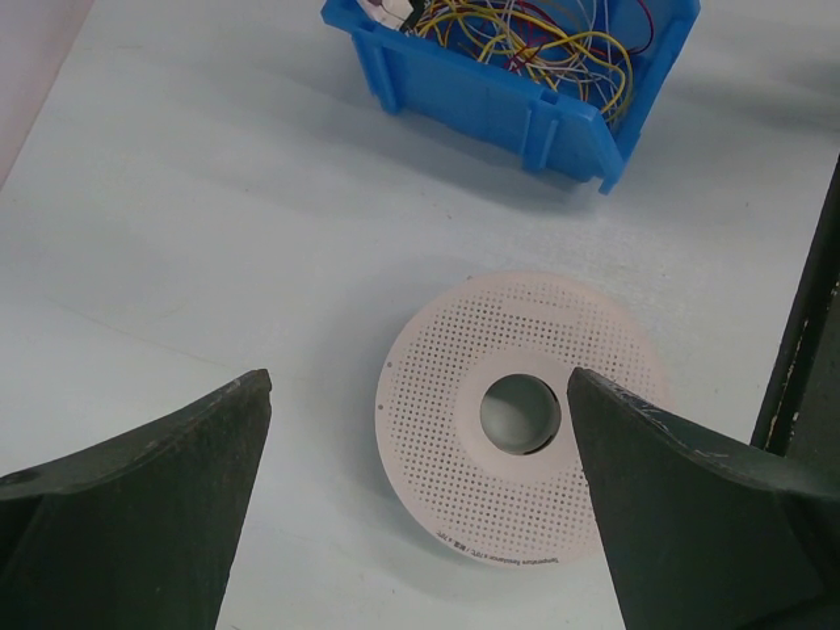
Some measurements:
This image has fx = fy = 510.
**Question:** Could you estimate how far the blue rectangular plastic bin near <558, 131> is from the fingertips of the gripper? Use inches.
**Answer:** Approximately 10.9 in.

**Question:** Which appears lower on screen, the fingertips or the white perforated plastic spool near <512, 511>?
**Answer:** In the image, the white perforated plastic spool near <512, 511> appears lower than the fingertips.

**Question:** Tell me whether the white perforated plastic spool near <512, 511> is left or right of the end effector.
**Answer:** The answer is right.

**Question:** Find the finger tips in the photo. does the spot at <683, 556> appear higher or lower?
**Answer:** In the photo, the spot at <683, 556> appears lower than the finger tips.

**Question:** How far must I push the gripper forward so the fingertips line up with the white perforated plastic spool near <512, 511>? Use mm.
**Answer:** 36 mm ahead.

